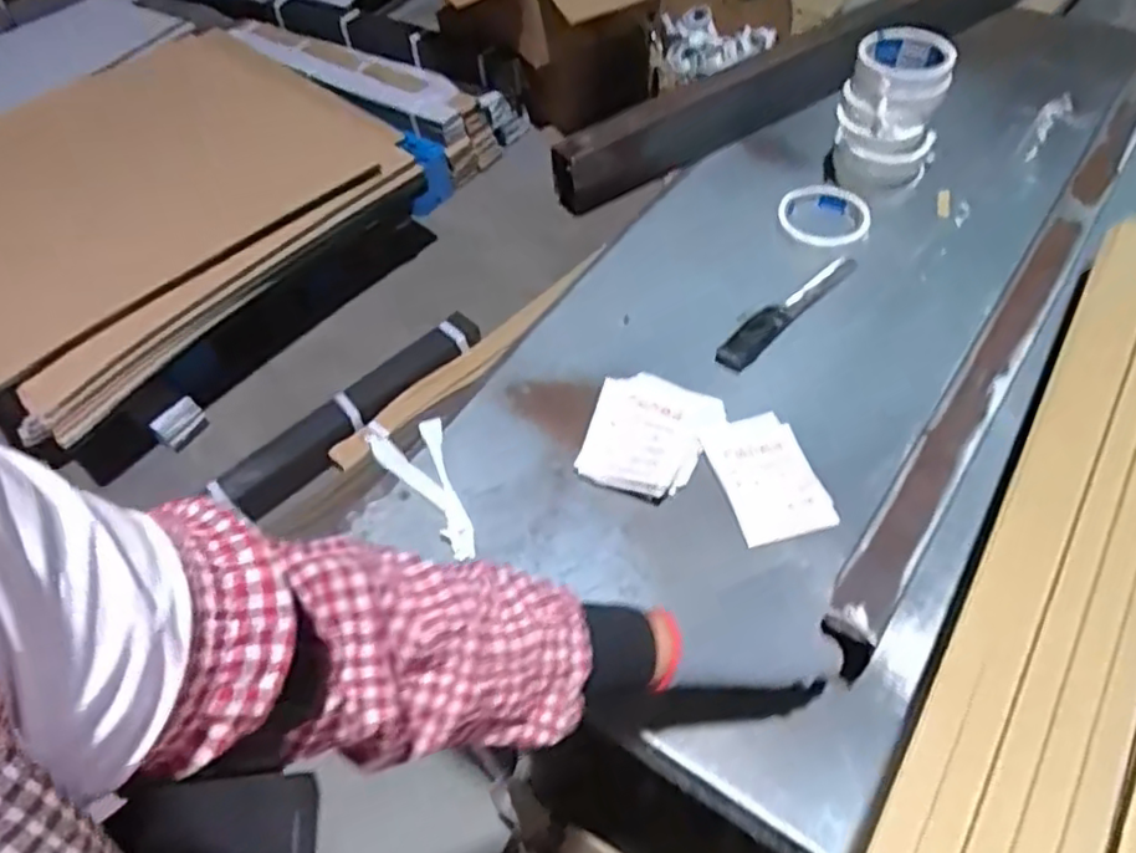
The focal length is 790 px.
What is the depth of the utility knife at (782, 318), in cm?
77.0
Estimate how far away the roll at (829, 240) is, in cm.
85.8
